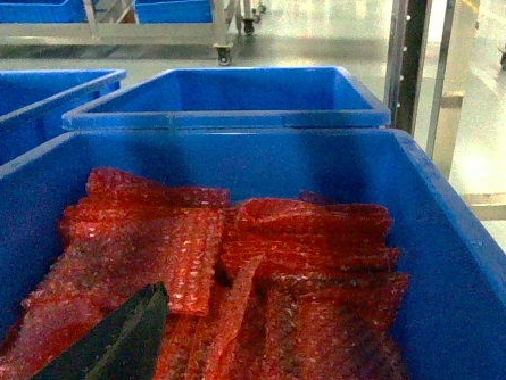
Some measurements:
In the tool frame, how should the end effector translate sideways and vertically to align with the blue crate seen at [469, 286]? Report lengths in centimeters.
7.7 cm right / 9.6 cm down
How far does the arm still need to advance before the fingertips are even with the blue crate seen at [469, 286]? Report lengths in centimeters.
Approximately 11.2 cm
